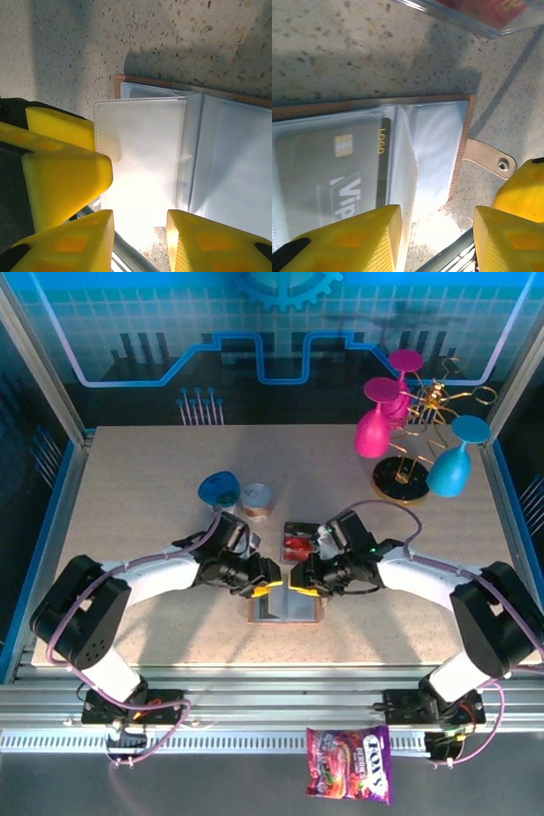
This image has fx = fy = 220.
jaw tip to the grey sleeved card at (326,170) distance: 5.5 centimetres
